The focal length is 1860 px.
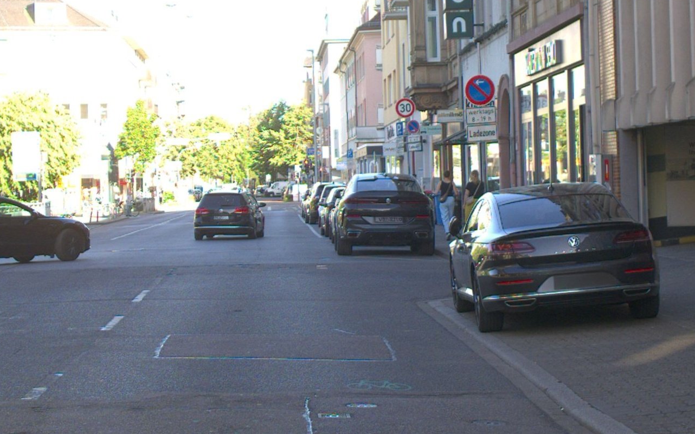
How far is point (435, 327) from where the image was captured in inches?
798

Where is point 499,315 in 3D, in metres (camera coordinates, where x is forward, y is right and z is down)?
(18.60, 1.52, 0.97)

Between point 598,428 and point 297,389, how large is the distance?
8.95ft

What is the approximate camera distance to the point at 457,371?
51.1ft

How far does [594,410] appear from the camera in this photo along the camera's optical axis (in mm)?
12853

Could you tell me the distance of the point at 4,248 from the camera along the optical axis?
36.7m

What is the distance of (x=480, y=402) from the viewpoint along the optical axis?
13.5 metres

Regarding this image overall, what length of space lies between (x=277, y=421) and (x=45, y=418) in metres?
1.54

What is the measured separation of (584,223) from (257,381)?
187 inches

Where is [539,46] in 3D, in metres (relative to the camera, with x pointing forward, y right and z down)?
(42.69, 4.40, -3.89)

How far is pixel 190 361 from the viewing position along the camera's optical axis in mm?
16030

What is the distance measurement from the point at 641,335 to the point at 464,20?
45.0 metres

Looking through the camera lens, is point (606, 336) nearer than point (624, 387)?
No

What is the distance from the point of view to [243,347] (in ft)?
57.1

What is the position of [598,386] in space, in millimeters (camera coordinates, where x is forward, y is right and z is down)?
(14118, 1898, 1273)

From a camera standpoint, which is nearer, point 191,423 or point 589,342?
point 191,423

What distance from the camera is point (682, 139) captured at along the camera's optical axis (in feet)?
109

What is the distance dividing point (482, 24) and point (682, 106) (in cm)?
2262

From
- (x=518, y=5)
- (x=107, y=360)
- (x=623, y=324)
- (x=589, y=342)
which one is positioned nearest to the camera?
(x=107, y=360)

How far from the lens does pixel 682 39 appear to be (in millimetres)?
28836

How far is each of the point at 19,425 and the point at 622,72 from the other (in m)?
23.3

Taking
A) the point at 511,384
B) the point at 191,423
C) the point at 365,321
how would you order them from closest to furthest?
the point at 191,423, the point at 511,384, the point at 365,321

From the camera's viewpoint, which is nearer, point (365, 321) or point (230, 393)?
point (230, 393)
